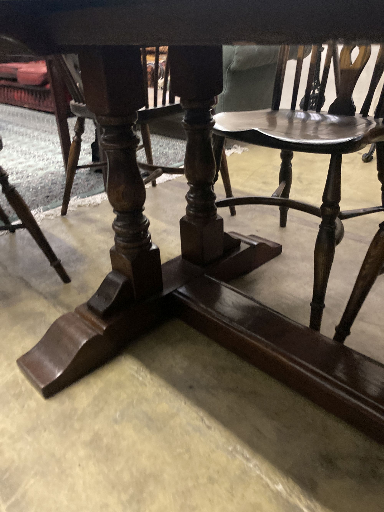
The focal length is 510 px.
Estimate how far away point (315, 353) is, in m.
1.104
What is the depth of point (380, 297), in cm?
140.0
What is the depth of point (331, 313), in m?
1.352
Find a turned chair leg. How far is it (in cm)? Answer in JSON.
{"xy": [326, 240], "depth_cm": 117.2}
